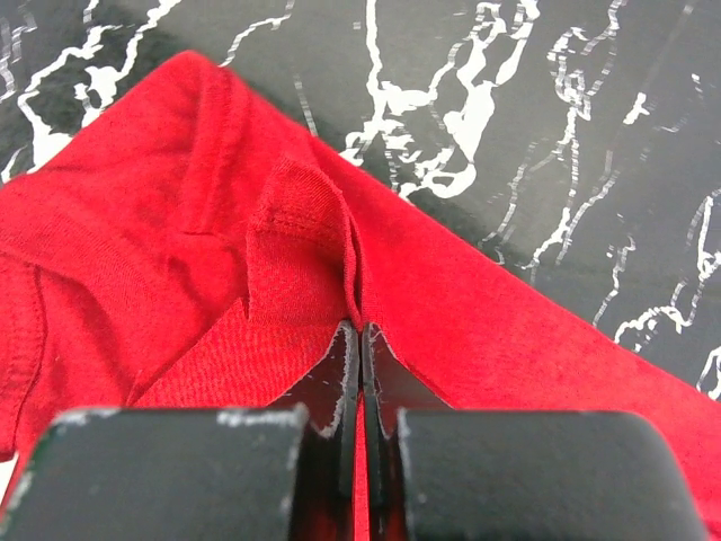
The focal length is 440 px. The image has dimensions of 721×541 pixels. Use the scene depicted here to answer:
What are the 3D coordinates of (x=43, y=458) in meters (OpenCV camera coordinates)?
(-0.024, 0.014, 0.032)

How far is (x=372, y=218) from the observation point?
0.569 feet

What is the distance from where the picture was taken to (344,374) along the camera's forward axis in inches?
3.85

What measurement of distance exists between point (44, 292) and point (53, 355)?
0.075 ft

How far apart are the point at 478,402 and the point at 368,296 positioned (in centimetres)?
7.8

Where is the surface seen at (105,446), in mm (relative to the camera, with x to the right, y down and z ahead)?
(-19, 13, 33)

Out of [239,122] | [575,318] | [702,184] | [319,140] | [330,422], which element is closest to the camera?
[330,422]

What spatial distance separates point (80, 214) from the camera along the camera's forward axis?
14.6 cm

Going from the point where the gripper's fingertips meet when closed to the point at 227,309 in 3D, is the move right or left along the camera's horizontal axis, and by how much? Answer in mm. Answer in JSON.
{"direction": "left", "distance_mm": 50}

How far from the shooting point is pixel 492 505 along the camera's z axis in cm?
3.0

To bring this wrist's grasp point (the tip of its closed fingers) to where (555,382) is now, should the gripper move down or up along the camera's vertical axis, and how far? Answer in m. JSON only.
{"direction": "down", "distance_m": 0.029}

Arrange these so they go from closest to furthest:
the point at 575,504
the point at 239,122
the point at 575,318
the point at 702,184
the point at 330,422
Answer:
1. the point at 575,504
2. the point at 330,422
3. the point at 239,122
4. the point at 575,318
5. the point at 702,184

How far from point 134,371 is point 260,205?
0.263 feet

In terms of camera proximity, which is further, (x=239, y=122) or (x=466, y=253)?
(x=466, y=253)

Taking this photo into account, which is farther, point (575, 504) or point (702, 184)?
point (702, 184)

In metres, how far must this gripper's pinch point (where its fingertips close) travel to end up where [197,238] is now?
0.07

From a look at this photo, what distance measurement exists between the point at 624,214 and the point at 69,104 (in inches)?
9.28

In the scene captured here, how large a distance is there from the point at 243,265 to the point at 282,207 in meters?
0.03

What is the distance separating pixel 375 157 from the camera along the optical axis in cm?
17.8

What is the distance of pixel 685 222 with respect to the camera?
218 mm

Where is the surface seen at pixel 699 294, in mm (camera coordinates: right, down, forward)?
(173, 10, 226)

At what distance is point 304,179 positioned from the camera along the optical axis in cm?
13.6

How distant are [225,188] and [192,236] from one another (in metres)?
0.02

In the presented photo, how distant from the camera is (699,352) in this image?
230 mm

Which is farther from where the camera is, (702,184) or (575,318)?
(702,184)

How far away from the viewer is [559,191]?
0.654 feet

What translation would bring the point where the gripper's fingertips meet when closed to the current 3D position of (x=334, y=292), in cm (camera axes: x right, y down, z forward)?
(-0.9, -1.3, 0.3)
